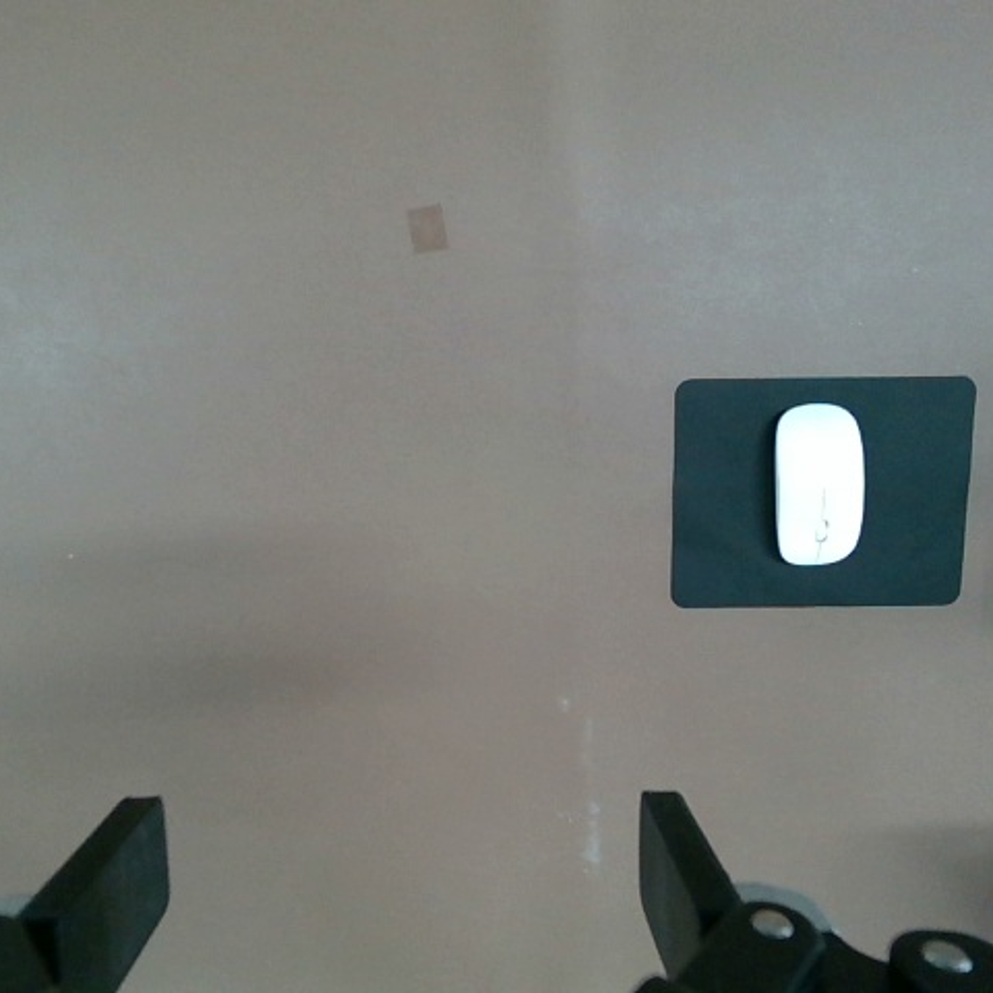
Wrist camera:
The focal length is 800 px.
the mouse grasp width - 6.0 cm
the mouse span - 11.1 cm
depth at the mouse - 54.2 cm
